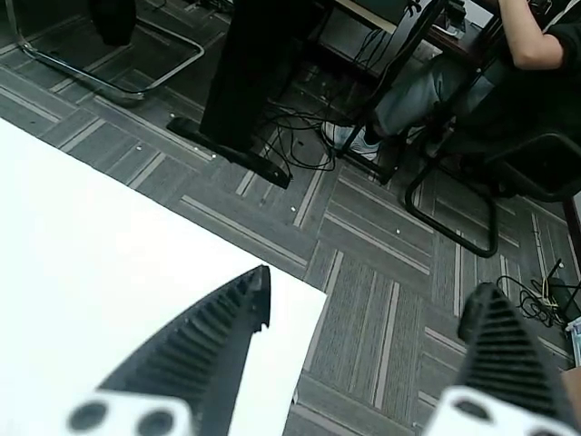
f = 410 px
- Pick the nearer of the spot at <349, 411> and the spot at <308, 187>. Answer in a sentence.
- The spot at <349, 411> is nearer the lens.
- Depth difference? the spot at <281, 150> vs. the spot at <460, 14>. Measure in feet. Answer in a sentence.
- The spot at <281, 150> is 1 foot farther back.
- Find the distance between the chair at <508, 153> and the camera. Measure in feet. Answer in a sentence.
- I'd estimate 4 feet.
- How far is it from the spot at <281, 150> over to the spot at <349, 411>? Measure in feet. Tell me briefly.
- Approximately 3 feet.
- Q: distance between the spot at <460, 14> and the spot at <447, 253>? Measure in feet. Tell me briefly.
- 3 feet
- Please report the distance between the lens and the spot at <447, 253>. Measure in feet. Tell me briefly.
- 5 feet.
